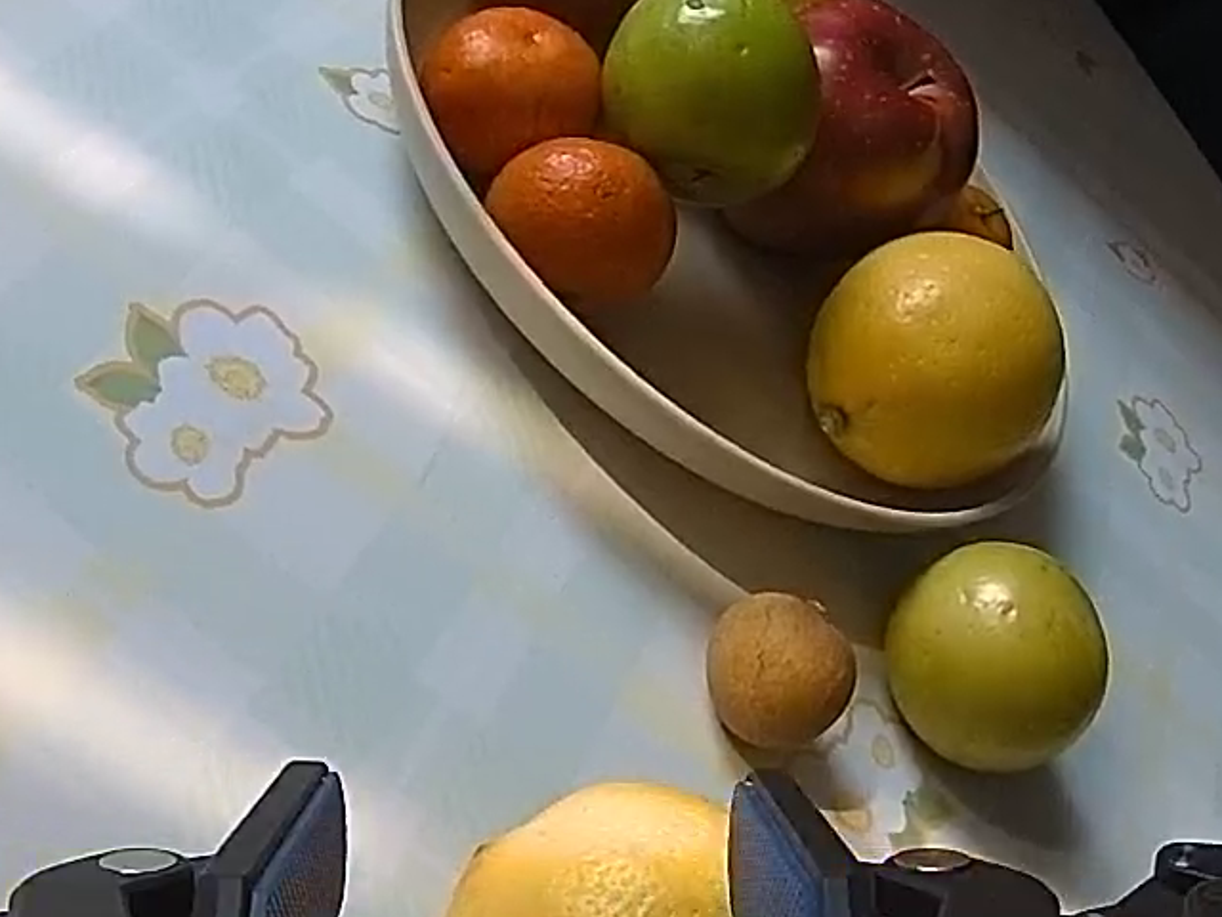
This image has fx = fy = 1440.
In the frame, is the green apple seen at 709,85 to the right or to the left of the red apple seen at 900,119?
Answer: Left
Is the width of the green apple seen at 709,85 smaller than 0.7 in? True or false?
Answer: False
